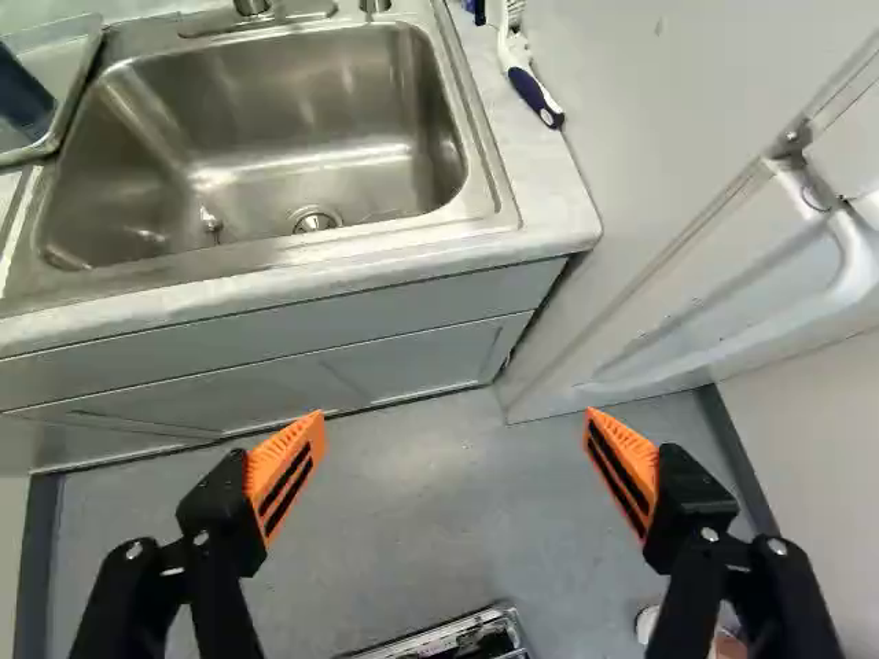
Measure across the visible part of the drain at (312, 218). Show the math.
True span: about 9.0 cm
Opposite edges: (290, 222), (336, 214)
Span in pixels = sqrt((336 - 290)^2 + (222 - 214)^2) = 47 px
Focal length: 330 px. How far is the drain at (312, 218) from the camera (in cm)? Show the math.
Depth = focal length * true span / span in pixels = 330 * 9.0 / 47 = 63.2 cm
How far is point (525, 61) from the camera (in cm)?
49.2
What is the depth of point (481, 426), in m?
1.160
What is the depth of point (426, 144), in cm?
66.9
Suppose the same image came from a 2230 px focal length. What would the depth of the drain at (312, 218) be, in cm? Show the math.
Depth = focal length * true span / span in pixels = 2230 * 9.0 / 47 = 427.0 cm
